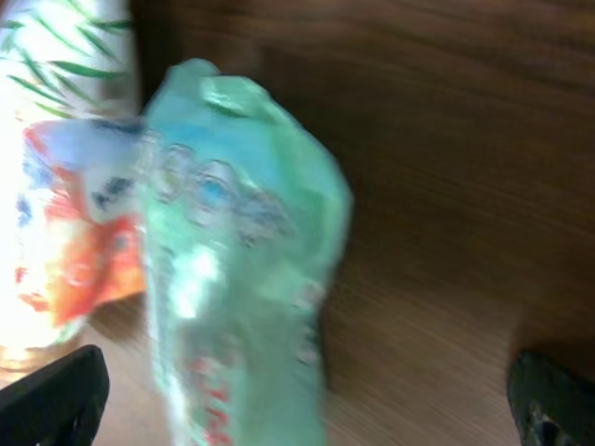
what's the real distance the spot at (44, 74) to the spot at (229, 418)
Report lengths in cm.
Around 11.3 cm

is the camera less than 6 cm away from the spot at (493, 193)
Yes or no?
No

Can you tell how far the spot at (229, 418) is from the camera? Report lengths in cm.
Around 9.8 cm

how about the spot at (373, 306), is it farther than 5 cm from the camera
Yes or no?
Yes

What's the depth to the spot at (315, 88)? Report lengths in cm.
Around 11.5 cm

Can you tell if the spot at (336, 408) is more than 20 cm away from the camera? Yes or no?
No

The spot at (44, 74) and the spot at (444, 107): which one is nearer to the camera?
The spot at (444, 107)

